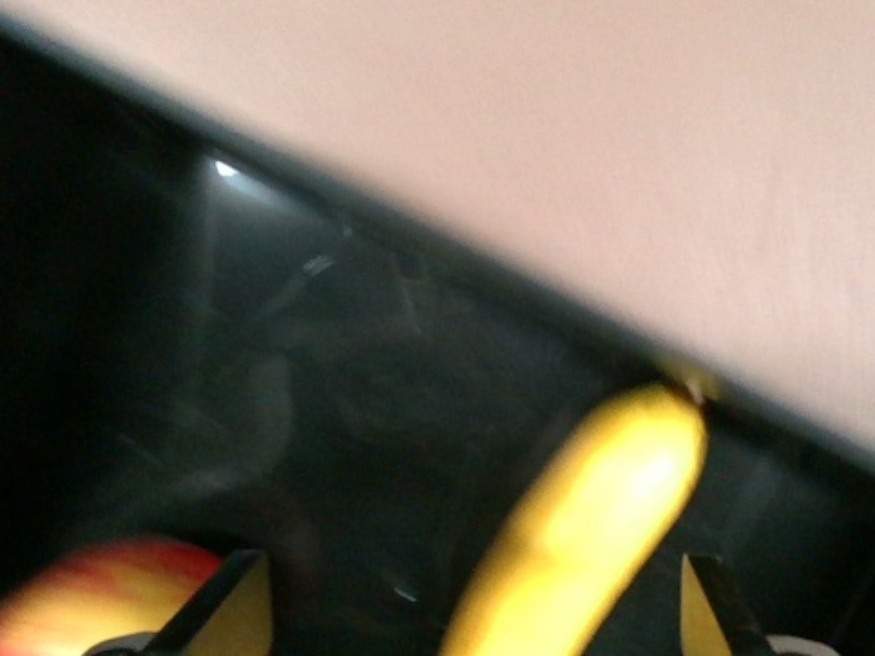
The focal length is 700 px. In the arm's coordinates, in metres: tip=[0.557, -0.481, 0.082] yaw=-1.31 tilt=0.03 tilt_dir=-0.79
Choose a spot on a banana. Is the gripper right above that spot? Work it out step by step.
Banana: at (613, 492)
Where the gripper would land: (486, 487)
Offset right in the image ≈ 0.040 m
Offset up in the image ≈ 0.009 m
Image right, in the arm's axes = (cos(yaw), sin(yaw)) = (cos(-1.31), sin(-1.31)) = (0.258, -0.966)
Image up, in the arm's axes = (-sin(yaw), cos(yaw)) = (0.966, 0.258)
Move = offset right · image right + offset up · image up = 0.040 · (0.258, -0.966) + 0.009 · (0.966, 0.258) = (0.019, -0.036) m
Goal = tip + move = (0.557, -0.481) + (0.019, -0.036) = (0.576, -0.517) m
Length of the move = √(0.019² + (-0.036)²) = 0.041 m
Lined up (within 0.02 m)? 0.041 ≥ 0.02, so no
